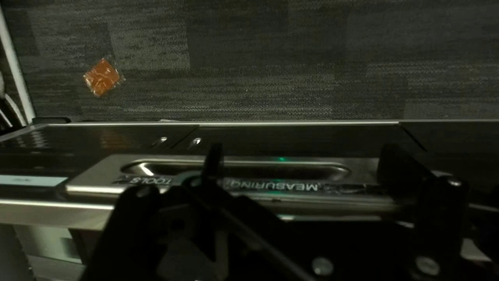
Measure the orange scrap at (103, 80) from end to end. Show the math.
Physical size ≈ 10.7 cm
Edge pixels: (92, 67), (111, 89)
Apparent size = √((111 - 92)² + (89 - 67)²) = 29 px
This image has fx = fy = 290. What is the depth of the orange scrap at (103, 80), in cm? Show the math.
Distance from the camera = focal length × physical size / apparent size = 290 × 10.7 / 29 = 107.0 cm
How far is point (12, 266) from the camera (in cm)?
30.7
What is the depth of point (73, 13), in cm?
103.8
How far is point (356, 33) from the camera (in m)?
0.906
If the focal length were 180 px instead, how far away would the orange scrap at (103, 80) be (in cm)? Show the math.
Distance from the camera = focal length × physical size / apparent size = 180 × 10.7 / 29 = 66.4 cm
